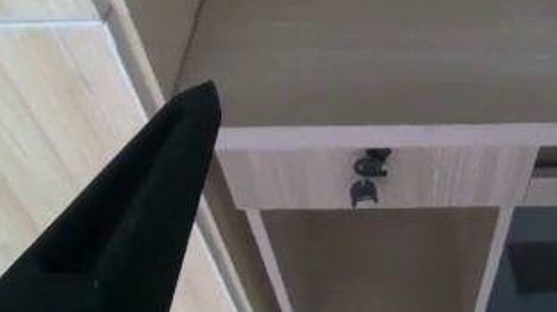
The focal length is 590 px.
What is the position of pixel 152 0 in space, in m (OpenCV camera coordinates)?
(-0.096, -0.120, 0.469)

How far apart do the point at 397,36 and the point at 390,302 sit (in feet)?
1.830

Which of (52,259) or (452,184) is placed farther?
(452,184)

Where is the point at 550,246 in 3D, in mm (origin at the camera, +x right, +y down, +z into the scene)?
(513, 176, 1057)

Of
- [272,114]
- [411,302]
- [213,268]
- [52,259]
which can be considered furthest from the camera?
[411,302]

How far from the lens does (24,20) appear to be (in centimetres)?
42.0

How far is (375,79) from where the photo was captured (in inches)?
19.38

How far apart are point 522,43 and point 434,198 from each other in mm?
167

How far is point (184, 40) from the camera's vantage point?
0.539 m

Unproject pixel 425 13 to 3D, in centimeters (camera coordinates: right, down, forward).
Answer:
(13.7, -13.5, 53.4)

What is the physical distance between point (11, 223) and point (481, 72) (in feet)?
1.570

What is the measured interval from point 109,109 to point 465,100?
28.1 cm

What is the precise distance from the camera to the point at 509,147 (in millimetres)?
482

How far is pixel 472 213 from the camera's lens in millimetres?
774

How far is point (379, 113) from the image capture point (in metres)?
0.469

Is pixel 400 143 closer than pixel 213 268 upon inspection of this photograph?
Yes

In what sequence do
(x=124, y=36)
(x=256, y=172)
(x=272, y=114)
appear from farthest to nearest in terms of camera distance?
(x=256, y=172) > (x=272, y=114) > (x=124, y=36)

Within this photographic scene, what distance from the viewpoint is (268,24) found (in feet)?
1.815

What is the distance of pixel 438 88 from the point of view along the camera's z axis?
0.476m

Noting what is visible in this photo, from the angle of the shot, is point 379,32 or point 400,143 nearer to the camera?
point 400,143

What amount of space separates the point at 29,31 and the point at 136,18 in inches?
2.68

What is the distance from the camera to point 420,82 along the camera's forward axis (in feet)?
1.587

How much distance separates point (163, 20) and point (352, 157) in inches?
7.51
